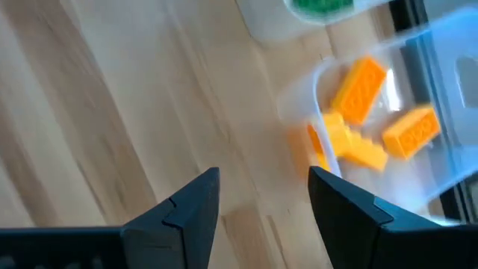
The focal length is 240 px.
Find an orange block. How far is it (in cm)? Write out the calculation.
Pixel: (415, 129)
Endpoints: (388, 151), (435, 114)
Apparent size = sqrt((435 - 388)^2 + (151 - 114)^2) = 60 px
Real size ≈ 7.1 cm
Depth = focal length * real size / apparent size = 240 * 7.1 / 60 = 28.4 cm
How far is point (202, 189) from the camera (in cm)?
8.1
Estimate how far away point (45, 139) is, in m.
0.188
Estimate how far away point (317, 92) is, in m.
0.259
